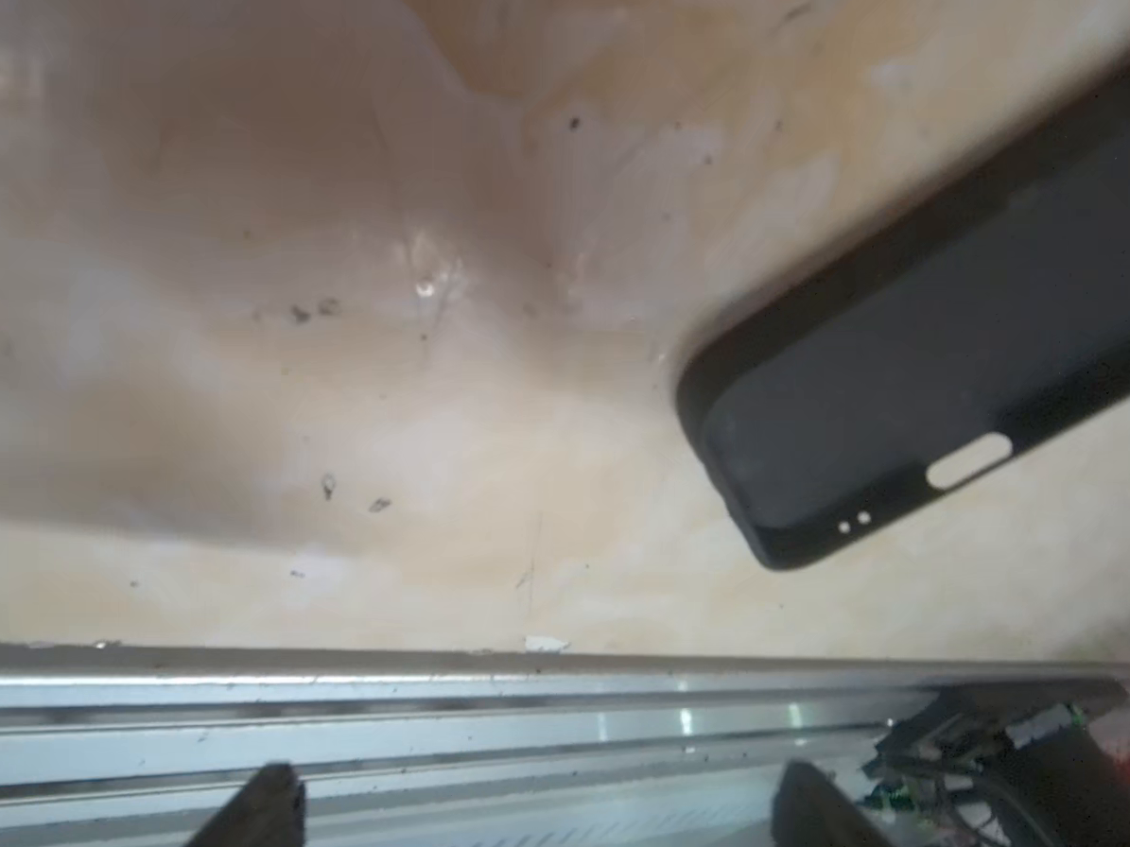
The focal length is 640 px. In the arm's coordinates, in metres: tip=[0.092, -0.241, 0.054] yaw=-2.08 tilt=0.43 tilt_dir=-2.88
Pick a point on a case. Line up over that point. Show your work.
Case: at (1039, 288)
Spot straight below the gripper: (456, 542)
Gap right in the picture: about 0.112 m
Gap up in the picture: about 0.039 m
Picture right, in the arm's axes = (cos(yaw), sin(yaw)) = (cos(-2.08), sin(-2.08)) = (-0.487, -0.873)
Picture up, in the arm's axes = (-sin(yaw), cos(yaw)) = (0.873, -0.487)
Move = gap right * picture right + gap up * picture up = 0.112 * (-0.487, -0.873) + 0.039 * (0.873, -0.487) = (-0.020, -0.117) m
Goal = tip + move = (0.092, -0.241) + (-0.020, -0.117) = (0.072, -0.358) m
Distance to move = sqrt((-0.020)^2 + (-0.117)^2) = 0.119 m
Lined up already (within 0.02 m)? 0.119 >= 0.02, so no
